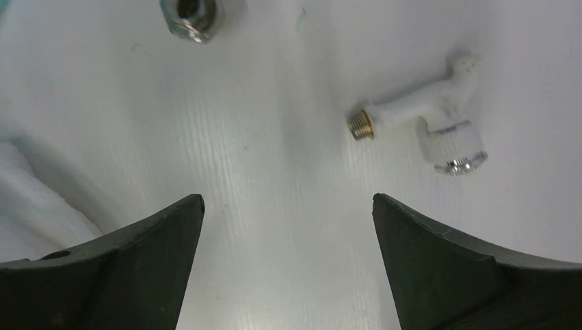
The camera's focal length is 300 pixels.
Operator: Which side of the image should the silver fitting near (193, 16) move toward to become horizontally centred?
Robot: right
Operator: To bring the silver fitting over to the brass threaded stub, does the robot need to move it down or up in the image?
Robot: down
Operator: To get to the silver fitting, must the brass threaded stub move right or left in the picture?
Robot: left
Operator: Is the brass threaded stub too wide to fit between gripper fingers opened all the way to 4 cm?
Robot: No
